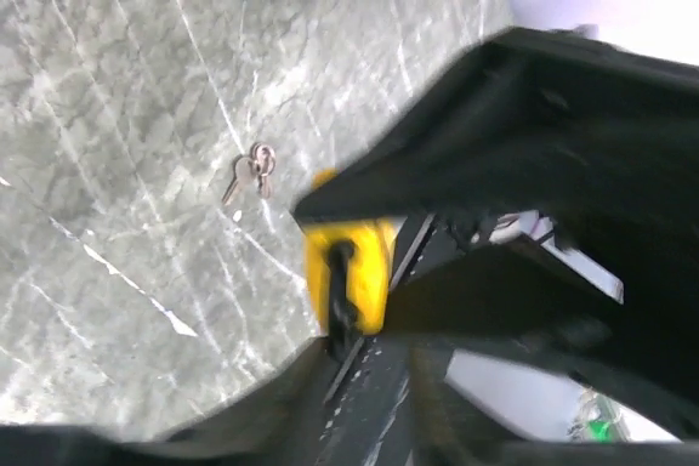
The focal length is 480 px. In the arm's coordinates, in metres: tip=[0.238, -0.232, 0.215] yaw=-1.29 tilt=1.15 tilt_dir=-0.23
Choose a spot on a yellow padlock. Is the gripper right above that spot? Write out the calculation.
Yellow padlock: pixel (373, 237)
Spot straight below the gripper: (132, 329)
Gap right in the picture ≈ -0.002 m
Gap up in the picture ≈ 0.035 m
Picture right, in the arm's axes = (cos(yaw), sin(yaw)) = (cos(-1.29), sin(-1.29)) = (0.277, -0.961)
Picture up, in the arm's axes = (-sin(yaw), cos(yaw)) = (0.961, 0.277)
Move = gap right × picture right + gap up × picture up = -0.002 × (0.277, -0.961) + 0.035 × (0.961, 0.277) = (0.033, 0.012) m
Target = tip + move = (0.238, -0.232) + (0.033, 0.012) = (0.271, -0.220) m
Length of the move = √(0.033² + 0.012²) = 0.035 m
Lined up (within 0.02 m)? 0.035 ≥ 0.02, so no
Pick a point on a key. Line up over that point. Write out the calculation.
Key: pixel (246, 175)
Spot straight below the gripper: (132, 329)
Gap right in the picture ≈ 0.074 m
Gap up in the picture ≈ 0.111 m
Picture right, in the arm's axes = (cos(yaw), sin(yaw)) = (cos(-1.29), sin(-1.29)) = (0.277, -0.961)
Picture up, in the arm's axes = (-sin(yaw), cos(yaw)) = (0.961, 0.277)
Move = gap right × picture right + gap up × picture up = 0.074 × (0.277, -0.961) + 0.111 × (0.961, 0.277) = (0.127, -0.040) m
Target = tip + move = (0.238, -0.232) + (0.127, -0.040) = (0.365, -0.272) m
Length of the move = √(0.127² + (-0.040)²) = 0.133 m
Lined up before the move (within 0.02 m)? 0.133 ≥ 0.02, so no
